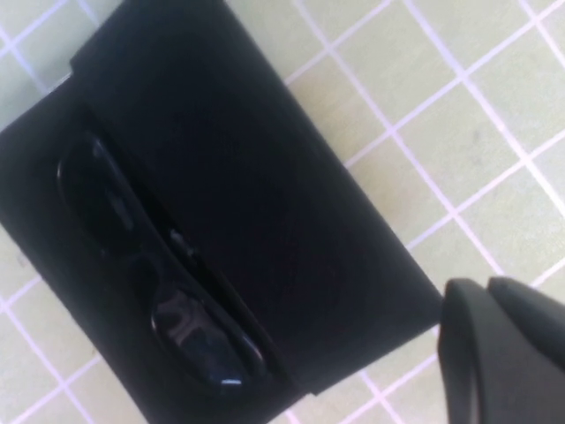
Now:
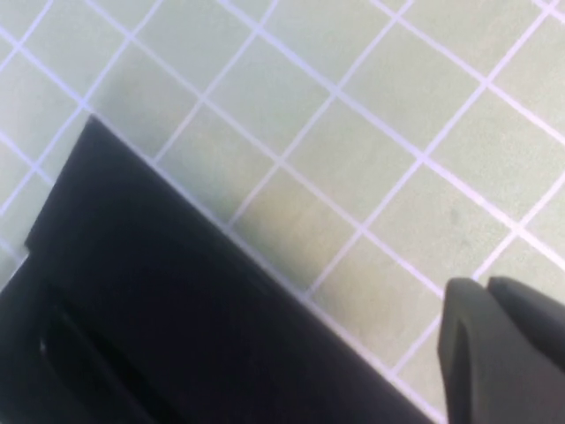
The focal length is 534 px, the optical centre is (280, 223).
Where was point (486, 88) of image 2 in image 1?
[534, 26]
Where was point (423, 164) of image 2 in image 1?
[461, 83]
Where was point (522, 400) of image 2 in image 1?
on the gripper
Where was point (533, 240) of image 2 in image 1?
[537, 172]
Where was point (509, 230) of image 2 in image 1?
[519, 159]
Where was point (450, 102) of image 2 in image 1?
[500, 31]
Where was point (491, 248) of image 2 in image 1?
[500, 172]
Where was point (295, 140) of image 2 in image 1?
[348, 31]
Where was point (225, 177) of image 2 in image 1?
[272, 51]
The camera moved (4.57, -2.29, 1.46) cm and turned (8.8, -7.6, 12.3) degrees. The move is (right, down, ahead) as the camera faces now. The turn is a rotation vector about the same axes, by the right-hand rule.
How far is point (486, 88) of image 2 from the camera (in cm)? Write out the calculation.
Same point in image 1: (534, 26)
Lens distortion: small
Corrected for the turn = (534, 26) rotated by (-8.8, 7.6, -12.3) degrees = (569, 47)
Shift in x = 569 − 486 = 83 px
Pixels from centre = 569 − 280 = 289 px
Depth = (focal length × move right − pixels from centre × move ahead) / shift = (534 × 4.57 − 289 × 1.46) / 83 = (2440.38 − 421.94) / 83 = 2018.44 / 83 = 24.3 cm
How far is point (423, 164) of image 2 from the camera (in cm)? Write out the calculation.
Same point in image 1: (461, 83)
Lens distortion: small
Corrected for the turn = (461, 83) rotated by (-8.8, 7.6, -12.3) degrees = (509, 119)
Shift in x = 509 − 423 = 86 px
Pixels from centre = 509 − 280 = 229 px
Depth = (focal length × move right − pixels from centre × move ahead) / shift = (534 × 4.57 − 229 × 1.46) / 86 = (2440.38 − 334.34) / 86 = 2106.04 / 86 = 24.5 cm
